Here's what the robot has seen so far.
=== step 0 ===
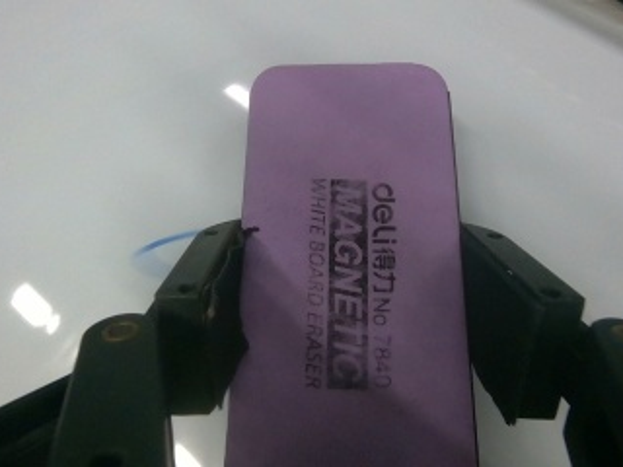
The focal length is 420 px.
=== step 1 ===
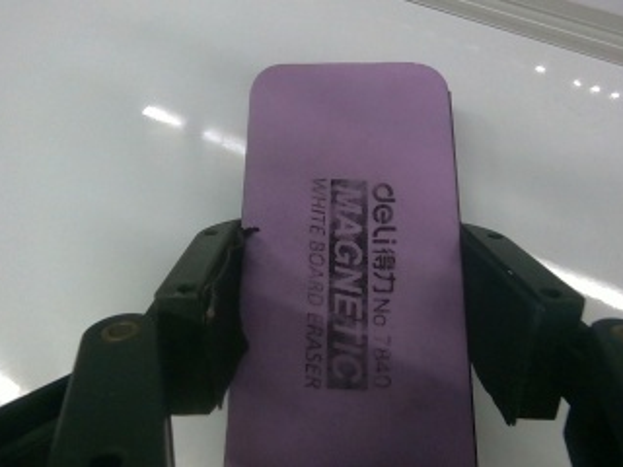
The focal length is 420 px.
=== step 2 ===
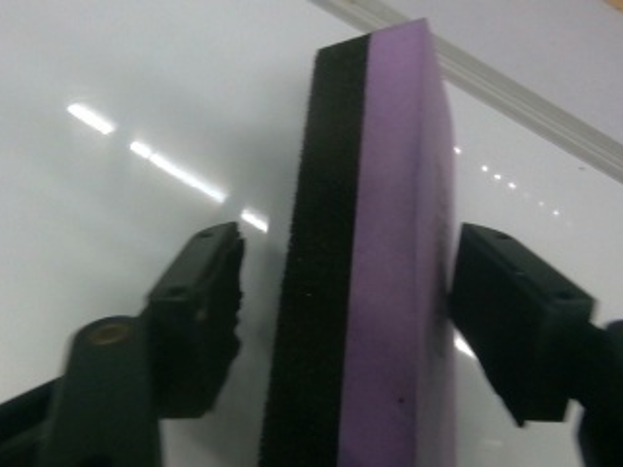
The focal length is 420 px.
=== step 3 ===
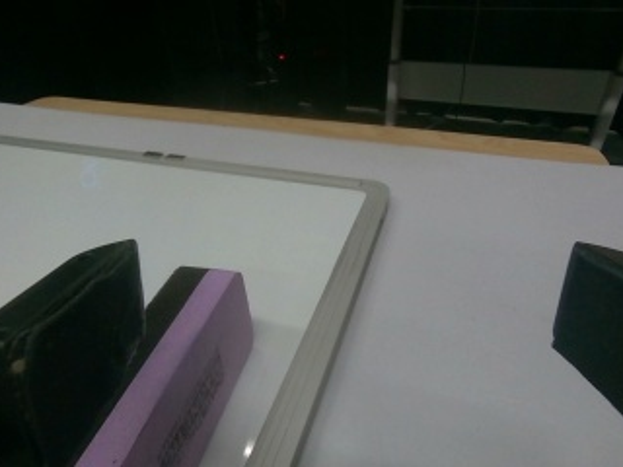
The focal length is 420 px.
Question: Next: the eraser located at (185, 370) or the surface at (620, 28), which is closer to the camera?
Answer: the eraser located at (185, 370)

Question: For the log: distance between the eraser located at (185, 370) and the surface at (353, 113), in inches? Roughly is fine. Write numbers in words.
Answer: seventy-eight inches

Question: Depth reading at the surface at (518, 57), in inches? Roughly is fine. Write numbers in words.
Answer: sixty inches

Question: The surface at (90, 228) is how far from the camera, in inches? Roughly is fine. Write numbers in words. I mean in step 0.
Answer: five inches

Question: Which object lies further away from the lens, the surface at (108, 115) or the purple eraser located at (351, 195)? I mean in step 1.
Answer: the surface at (108, 115)

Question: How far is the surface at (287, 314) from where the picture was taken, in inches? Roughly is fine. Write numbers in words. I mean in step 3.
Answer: nine inches

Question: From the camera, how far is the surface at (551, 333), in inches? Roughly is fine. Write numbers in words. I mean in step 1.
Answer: three inches

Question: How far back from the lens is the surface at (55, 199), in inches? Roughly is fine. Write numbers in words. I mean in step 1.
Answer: five inches

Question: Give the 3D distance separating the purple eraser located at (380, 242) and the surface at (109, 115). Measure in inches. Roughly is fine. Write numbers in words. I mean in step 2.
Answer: four inches

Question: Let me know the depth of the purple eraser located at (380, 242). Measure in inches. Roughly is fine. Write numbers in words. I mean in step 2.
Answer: three inches

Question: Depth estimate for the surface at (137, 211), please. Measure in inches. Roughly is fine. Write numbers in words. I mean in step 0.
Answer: five inches

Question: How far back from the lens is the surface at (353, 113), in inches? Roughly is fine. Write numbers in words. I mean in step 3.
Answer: seventy-nine inches

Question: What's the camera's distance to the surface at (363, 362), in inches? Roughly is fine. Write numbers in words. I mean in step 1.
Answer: three inches

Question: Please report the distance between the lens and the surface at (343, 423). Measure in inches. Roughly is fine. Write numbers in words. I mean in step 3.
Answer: seven inches

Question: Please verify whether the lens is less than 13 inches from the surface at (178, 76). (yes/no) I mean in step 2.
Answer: yes

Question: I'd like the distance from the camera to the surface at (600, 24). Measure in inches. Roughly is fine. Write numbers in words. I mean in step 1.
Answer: six inches

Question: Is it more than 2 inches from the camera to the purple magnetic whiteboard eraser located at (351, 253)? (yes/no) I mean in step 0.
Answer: yes

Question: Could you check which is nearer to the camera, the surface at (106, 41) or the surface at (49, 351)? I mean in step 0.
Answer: the surface at (49, 351)

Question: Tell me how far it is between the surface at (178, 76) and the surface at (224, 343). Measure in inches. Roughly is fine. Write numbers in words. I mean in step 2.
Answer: four inches

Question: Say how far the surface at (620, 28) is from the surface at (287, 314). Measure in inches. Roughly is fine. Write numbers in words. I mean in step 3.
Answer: sixty-five inches

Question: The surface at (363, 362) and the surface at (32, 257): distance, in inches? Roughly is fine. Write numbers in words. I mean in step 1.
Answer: four inches

